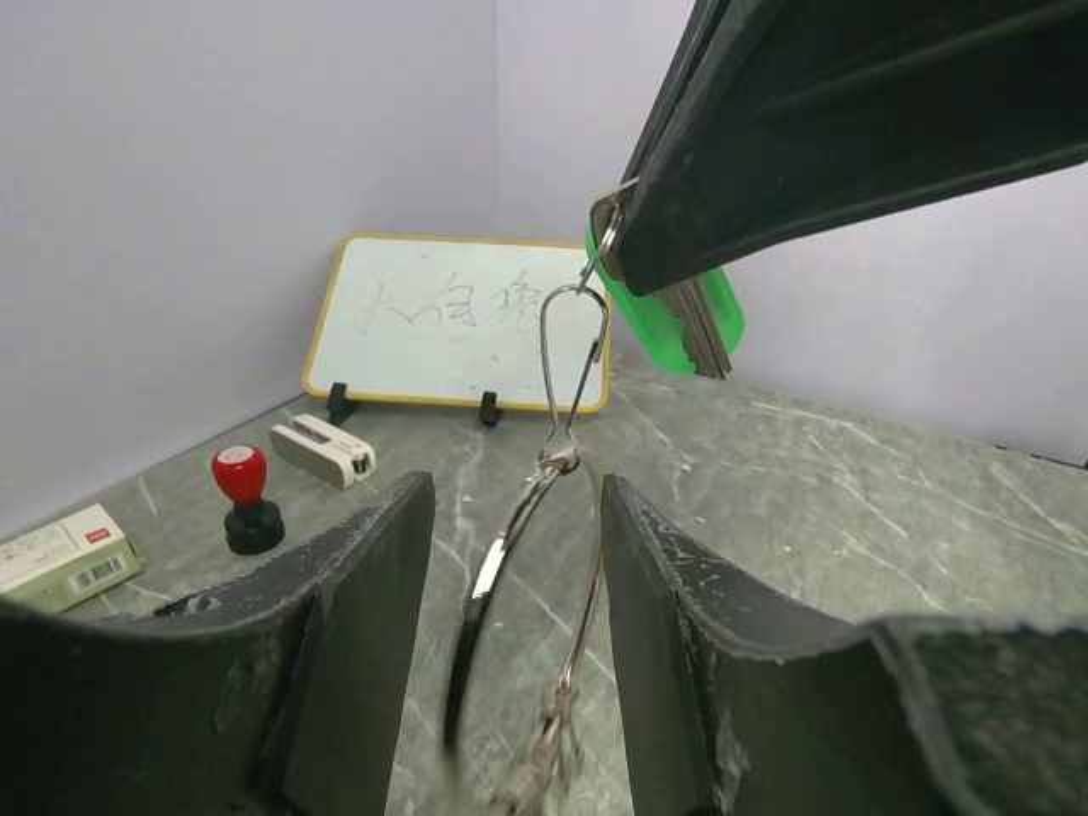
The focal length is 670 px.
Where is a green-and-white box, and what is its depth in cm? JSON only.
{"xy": [77, 556], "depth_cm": 42.6}
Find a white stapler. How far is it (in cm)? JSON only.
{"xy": [315, 446], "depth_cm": 56.3}
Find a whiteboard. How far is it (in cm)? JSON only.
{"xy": [429, 318], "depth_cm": 68.7}
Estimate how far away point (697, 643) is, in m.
0.064
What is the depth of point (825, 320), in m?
0.725
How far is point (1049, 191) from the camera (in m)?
0.576
